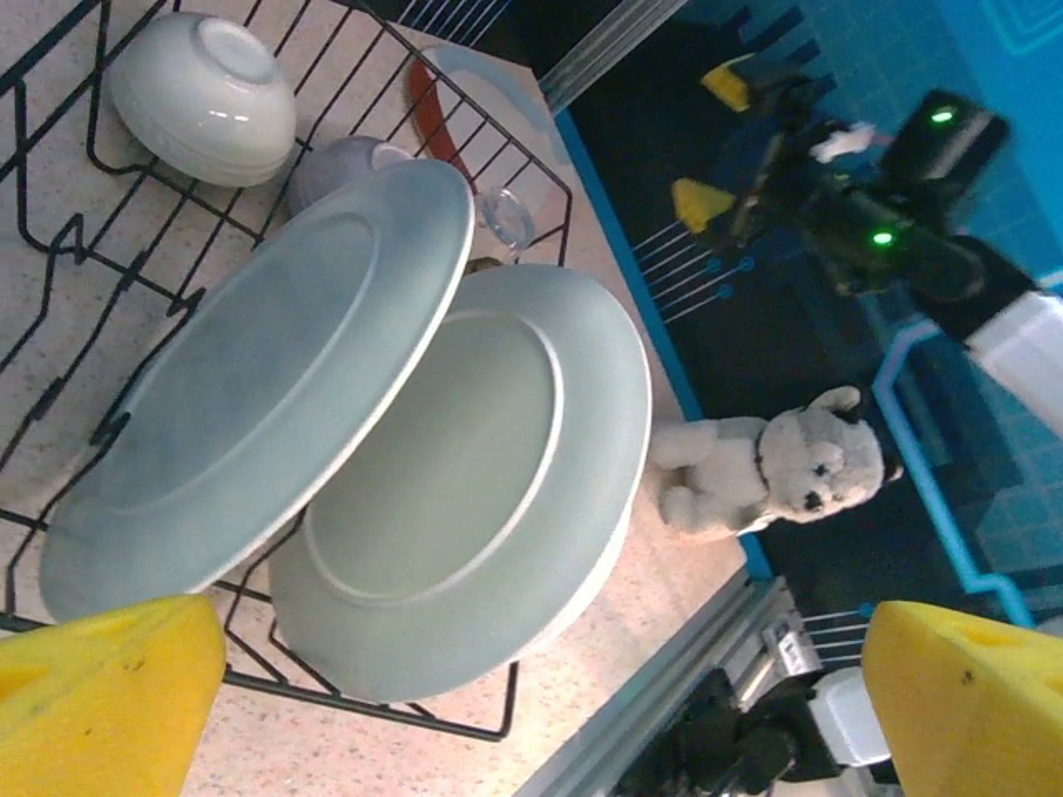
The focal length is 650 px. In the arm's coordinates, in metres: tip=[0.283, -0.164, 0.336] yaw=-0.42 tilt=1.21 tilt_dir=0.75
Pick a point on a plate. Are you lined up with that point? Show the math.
Plate: at (293, 357)
Spot straight below the gripper: (34, 743)
Error right in the image ≈ 0.004 m
Error up in the image ≈ 0.121 m
Image right, in the arm's axes = (cos(yaw), sin(yaw)) = (cos(-0.42), sin(-0.42)) = (0.913, -0.408)
Image up, in the arm's axes = (-sin(yaw), cos(yaw)) = (0.408, 0.913)
Move = error right · image right + error up · image up = 0.004 · (0.913, -0.408) + 0.121 · (0.408, 0.913) = (0.053, 0.109) m
Goal = tip + move = (0.283, -0.164) + (0.053, 0.109) = (0.336, -0.055) m
Distance to move = √(0.053² + 0.109²) = 0.121 m
Lined up (within 0.02 m)? 0.121 ≥ 0.02, so no
